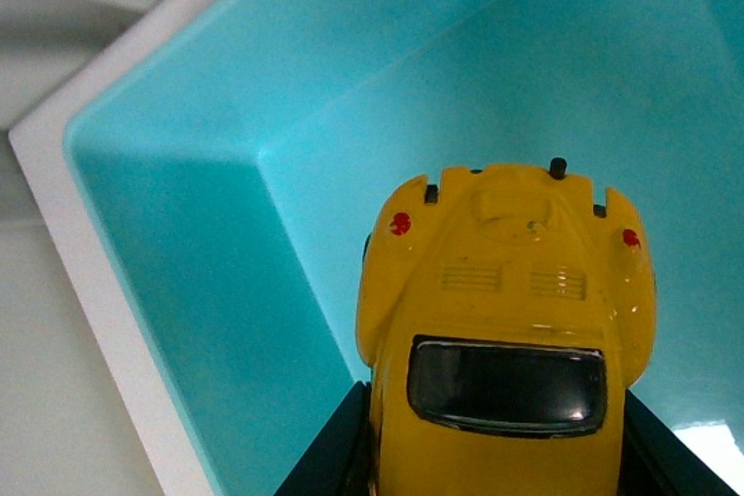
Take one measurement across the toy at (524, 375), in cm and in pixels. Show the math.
Real size ≈ 3.8 cm
Endpoints: (374, 377), (638, 375)
Size in pixels = √((638 − 374)² + (377 − 375)²) = 264 px
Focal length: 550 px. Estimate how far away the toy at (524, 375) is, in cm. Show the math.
Depth = focal length × real size / size in pixels = 550 × 3.8 / 264 = 7.9 cm
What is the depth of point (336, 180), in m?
0.296
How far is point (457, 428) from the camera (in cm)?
7.2
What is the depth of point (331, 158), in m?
0.295
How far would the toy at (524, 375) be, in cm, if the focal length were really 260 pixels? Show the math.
Depth = focal length × real size / size in pixels = 260 × 3.8 / 264 = 3.7 cm
